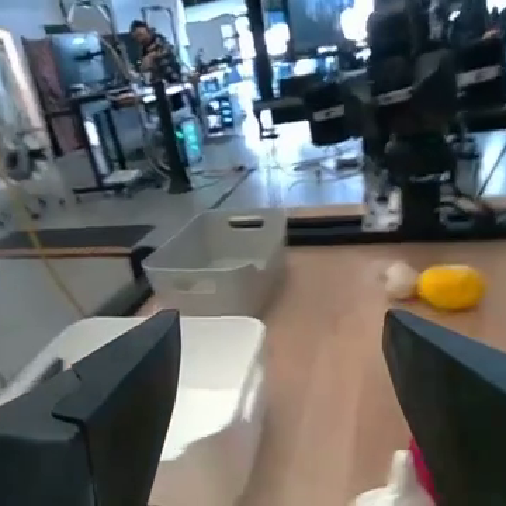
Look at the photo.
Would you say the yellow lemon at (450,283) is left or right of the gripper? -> Right.
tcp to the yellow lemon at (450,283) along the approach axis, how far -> 34.4 cm.
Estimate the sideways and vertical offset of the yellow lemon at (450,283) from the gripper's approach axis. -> Right: 20.3 cm, then down: 13.3 cm.
